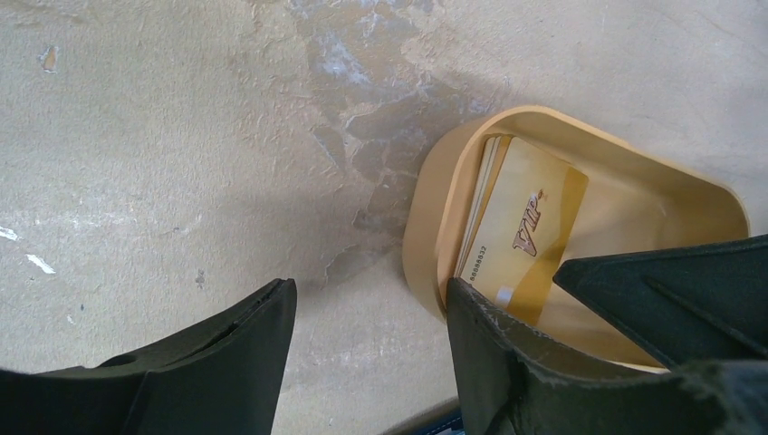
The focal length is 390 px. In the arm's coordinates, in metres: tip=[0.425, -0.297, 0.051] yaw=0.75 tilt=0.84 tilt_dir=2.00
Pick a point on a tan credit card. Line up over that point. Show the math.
Tan credit card: at (526, 221)
Spot straight below the gripper: (348, 272)
Offset right in the picture ≈ 0.088 m
Offset up in the picture ≈ 0.023 m
Picture right, in the arm's axes = (cos(yaw), sin(yaw)) = (cos(0.75), sin(0.75)) = (0.732, 0.682)
Picture up, in the arm's axes = (-sin(yaw), cos(yaw)) = (-0.682, 0.732)
Move = offset right × picture right + offset up × picture up = 0.088 × (0.732, 0.682) + 0.023 × (-0.682, 0.732) = (0.049, 0.077) m
Goal = tip + move = (0.425, -0.297) + (0.049, 0.077) = (0.474, -0.220) m
Length of the move = √(0.049² + 0.077²) = 0.091 m
Lined up to begin with (within 0.02 m)? 0.091 ≥ 0.02, so no
